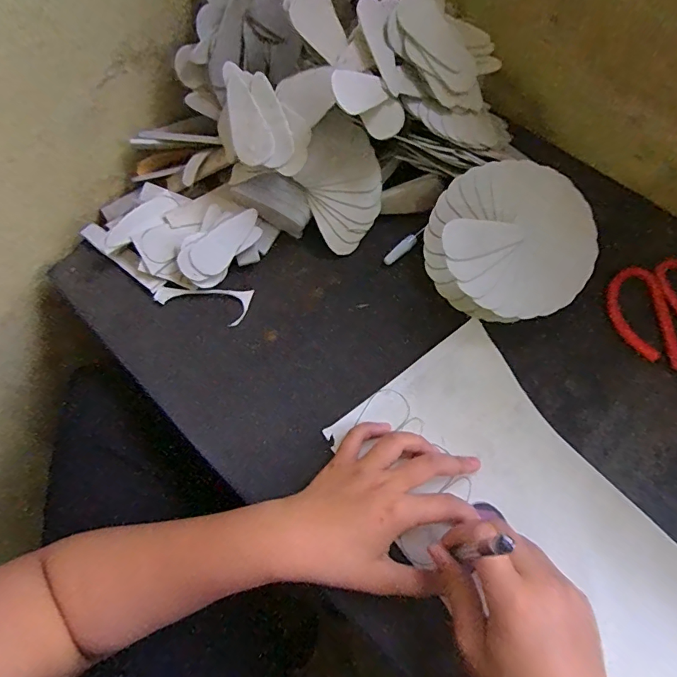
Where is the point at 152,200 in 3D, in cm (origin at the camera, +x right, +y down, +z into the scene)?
(-16.8, -12.5, 40.2)

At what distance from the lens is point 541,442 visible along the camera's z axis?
344 millimetres

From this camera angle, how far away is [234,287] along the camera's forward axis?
15.84 inches

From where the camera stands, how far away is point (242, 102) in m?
0.345

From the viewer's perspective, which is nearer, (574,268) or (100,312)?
(574,268)

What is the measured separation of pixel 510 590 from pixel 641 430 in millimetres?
193

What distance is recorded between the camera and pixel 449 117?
38.0 centimetres

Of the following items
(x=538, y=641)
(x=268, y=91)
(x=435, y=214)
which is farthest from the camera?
(x=435, y=214)

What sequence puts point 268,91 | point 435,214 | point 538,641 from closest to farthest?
1. point 538,641
2. point 268,91
3. point 435,214

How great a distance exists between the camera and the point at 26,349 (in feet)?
1.563

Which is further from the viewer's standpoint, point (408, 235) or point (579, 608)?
point (408, 235)

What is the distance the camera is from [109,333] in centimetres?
39.6

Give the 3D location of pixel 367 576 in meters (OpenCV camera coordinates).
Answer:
(0.019, 0.154, 0.289)

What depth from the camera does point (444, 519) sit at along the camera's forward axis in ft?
1.002

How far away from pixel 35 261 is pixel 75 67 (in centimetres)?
17.9

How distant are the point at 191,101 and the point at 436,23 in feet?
0.713

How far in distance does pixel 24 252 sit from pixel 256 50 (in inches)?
11.02

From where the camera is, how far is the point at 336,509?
0.989 feet

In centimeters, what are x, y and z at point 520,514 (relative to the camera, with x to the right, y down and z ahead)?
(13.7, 13.2, 33.5)

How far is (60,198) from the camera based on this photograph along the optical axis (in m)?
0.403

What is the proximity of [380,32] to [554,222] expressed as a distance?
201 mm

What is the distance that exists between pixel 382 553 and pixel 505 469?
119mm
